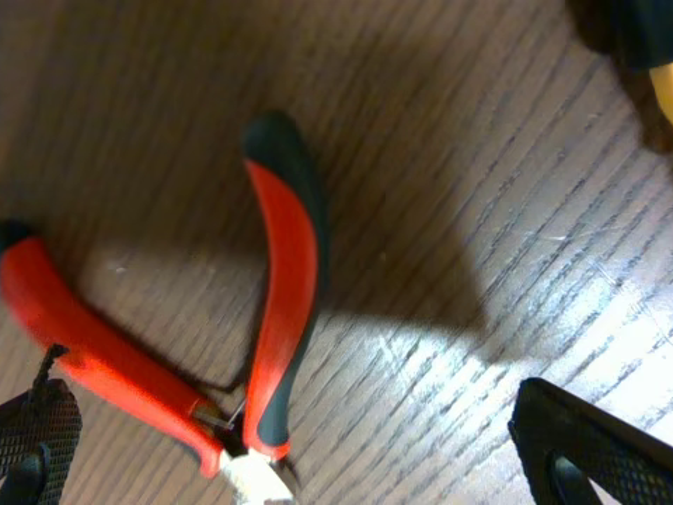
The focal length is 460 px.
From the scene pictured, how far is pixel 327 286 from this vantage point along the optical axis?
0.107 meters

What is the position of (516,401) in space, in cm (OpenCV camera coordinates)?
(4.0, 3.3, 10.5)

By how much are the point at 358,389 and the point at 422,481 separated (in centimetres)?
3.3

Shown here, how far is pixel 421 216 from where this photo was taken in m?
0.101

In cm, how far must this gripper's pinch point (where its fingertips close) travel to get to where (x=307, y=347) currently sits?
1.7

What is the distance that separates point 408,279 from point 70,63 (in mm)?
89

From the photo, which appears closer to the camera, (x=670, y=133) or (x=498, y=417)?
(x=670, y=133)

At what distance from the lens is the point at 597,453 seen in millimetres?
75

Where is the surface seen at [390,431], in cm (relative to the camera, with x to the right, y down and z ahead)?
(1.4, 4.6, 11.9)

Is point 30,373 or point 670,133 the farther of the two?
point 30,373

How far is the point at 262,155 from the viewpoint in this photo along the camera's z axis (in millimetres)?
89

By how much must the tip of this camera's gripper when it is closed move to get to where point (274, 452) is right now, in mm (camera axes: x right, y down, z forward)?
(-6, 16, 19)

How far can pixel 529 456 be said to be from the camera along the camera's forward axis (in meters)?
0.094

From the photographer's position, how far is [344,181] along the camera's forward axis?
0.099m

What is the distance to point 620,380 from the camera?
0.364ft

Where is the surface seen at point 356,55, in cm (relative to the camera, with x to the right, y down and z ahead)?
(0.4, -3.9, 9.1)

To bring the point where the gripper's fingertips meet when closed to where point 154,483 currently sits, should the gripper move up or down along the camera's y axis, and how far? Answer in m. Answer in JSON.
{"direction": "down", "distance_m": 0.035}

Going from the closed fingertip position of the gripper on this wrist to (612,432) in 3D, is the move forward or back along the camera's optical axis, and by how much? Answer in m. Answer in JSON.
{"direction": "back", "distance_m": 0.018}

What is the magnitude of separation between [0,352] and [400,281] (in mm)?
113

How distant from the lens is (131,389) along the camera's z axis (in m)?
0.107

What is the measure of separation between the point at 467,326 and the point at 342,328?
0.029 meters

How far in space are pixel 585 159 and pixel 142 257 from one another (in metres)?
0.100

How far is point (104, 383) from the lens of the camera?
0.106 m

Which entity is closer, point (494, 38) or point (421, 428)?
point (494, 38)
